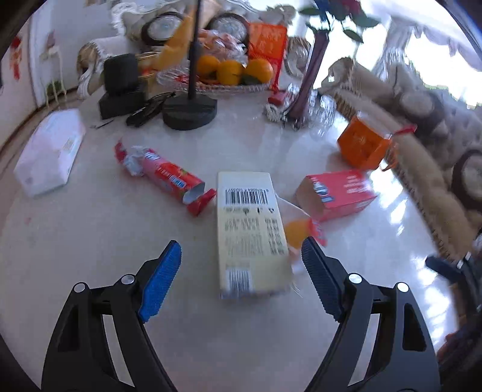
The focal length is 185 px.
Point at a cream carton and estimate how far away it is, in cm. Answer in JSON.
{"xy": [251, 235], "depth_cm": 11.7}
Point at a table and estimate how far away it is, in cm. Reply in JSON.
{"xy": [90, 241], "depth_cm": 13.3}
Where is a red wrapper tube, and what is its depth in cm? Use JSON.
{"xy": [164, 176], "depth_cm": 17.5}
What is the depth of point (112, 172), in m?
0.193
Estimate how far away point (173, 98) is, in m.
0.301
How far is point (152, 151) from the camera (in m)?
0.196
